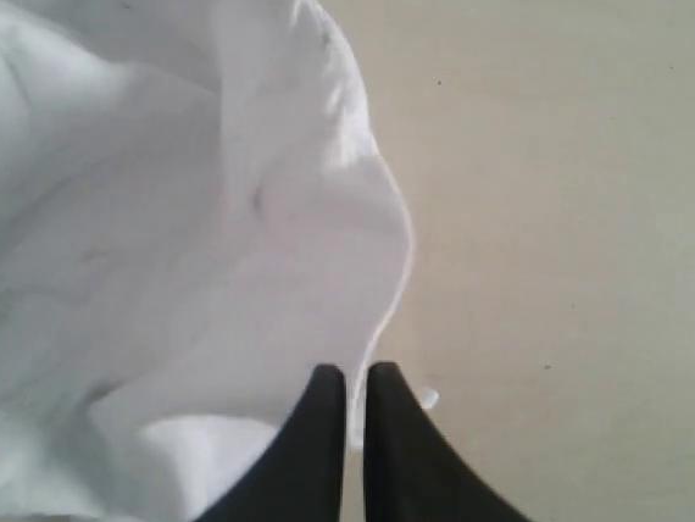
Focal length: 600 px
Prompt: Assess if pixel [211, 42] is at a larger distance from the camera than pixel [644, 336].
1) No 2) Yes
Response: 1

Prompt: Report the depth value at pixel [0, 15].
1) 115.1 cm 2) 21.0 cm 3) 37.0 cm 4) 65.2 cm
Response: 2

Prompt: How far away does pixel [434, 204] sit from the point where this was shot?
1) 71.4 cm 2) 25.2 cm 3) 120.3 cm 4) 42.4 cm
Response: 2

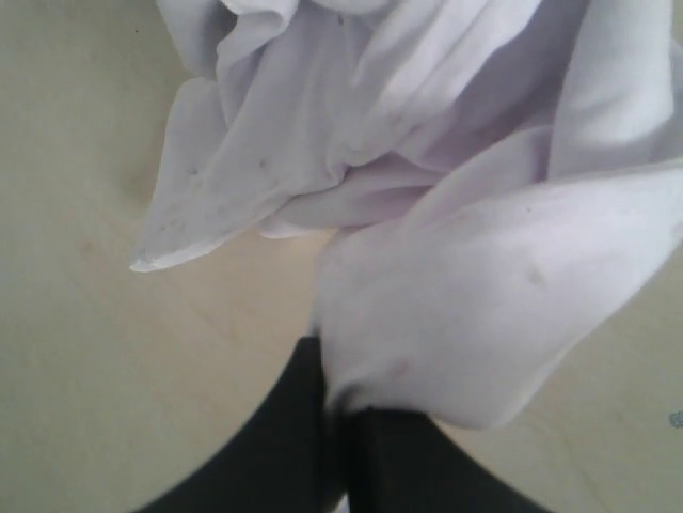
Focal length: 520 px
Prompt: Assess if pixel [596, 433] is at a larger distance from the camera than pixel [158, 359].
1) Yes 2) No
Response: 2

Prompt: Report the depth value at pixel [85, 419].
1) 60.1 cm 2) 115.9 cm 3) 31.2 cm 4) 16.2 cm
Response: 3

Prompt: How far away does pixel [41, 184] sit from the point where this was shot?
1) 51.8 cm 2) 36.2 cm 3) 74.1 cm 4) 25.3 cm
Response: 2

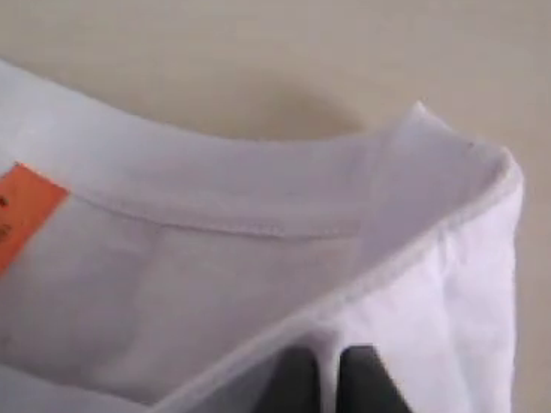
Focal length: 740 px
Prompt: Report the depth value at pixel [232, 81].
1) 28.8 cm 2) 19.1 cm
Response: 2

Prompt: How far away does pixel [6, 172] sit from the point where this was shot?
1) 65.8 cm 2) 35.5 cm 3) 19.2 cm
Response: 3

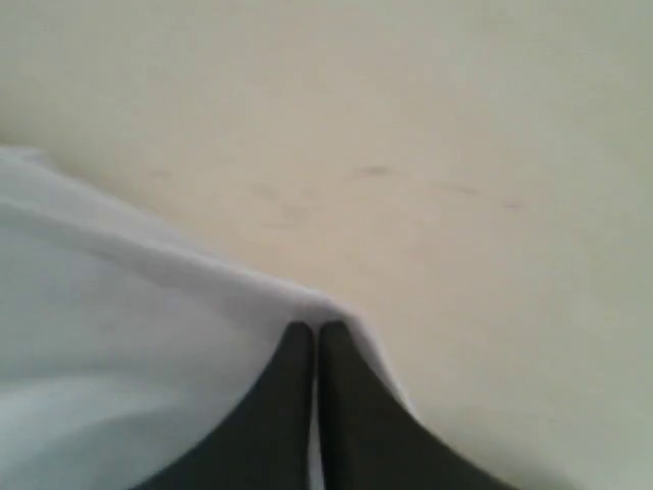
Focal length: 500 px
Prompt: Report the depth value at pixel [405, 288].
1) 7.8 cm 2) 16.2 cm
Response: 2

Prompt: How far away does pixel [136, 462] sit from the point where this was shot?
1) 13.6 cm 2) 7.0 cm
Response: 1

